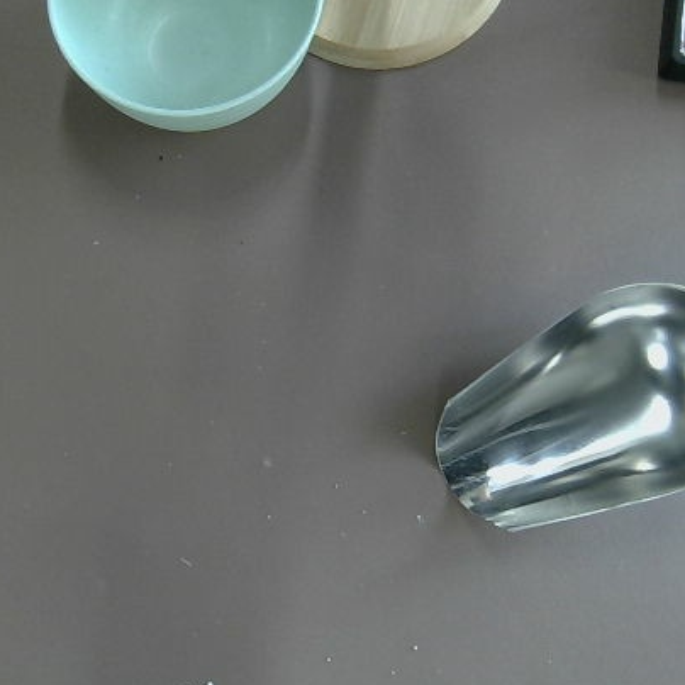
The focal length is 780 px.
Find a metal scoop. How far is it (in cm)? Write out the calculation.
Location: (633, 400)
Endpoints: (610, 290), (661, 494)
Span in pixels = √((661 − 610)² + (494 − 290)²) = 210 px
Real span ≈ 9.9 cm
Distance = focal length × real span ÷ span in pixels = 780 × 9.9 ÷ 210 = 36.8 cm
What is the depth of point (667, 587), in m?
0.385
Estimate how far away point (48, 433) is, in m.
0.406
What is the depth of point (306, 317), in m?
0.411
